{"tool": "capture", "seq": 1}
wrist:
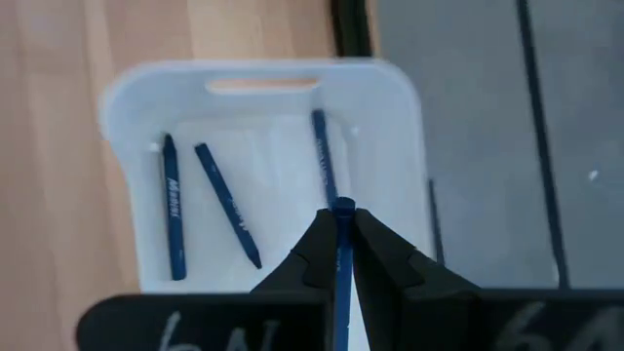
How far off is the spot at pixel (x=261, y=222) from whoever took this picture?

21.0 cm.

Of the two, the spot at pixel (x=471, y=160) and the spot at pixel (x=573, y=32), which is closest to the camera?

The spot at pixel (x=471, y=160).

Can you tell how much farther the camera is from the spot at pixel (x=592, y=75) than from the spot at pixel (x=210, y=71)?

136.0 cm.

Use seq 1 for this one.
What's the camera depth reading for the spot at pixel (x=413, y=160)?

16.5 cm.

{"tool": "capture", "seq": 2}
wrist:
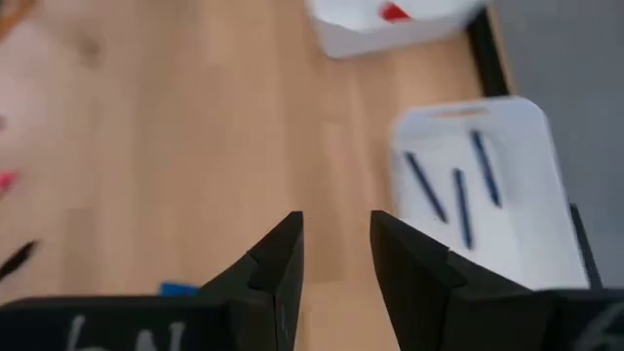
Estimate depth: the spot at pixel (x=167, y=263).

36.3 cm.

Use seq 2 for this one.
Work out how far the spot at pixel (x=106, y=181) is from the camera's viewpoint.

39.1 cm.

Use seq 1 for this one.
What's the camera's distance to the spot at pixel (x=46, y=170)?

18.2 cm.

